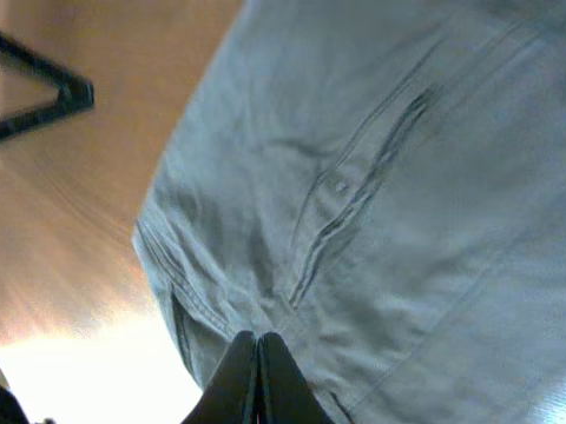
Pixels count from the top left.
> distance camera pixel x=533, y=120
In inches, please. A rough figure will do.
Roughly 7 inches
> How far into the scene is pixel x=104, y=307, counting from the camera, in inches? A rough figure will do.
Roughly 17 inches
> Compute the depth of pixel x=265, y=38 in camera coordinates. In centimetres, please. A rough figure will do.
Roughly 27 centimetres
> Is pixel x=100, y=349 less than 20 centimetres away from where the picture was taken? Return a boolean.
False
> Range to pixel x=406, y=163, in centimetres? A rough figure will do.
Roughly 21 centimetres
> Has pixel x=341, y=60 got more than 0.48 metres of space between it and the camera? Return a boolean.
False
